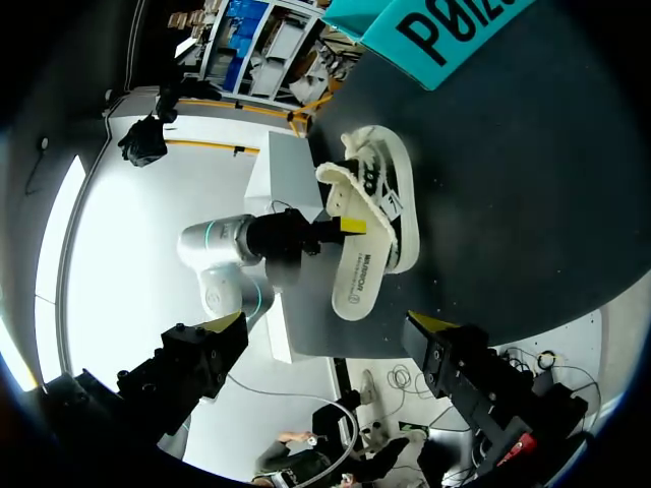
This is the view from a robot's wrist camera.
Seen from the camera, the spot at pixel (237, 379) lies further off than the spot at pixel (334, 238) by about 902 mm.
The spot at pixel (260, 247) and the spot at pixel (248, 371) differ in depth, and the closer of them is the spot at pixel (260, 247).
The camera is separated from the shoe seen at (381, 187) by 287 mm.
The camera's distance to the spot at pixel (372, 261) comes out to 293 mm.
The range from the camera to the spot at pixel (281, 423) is 1219 mm.
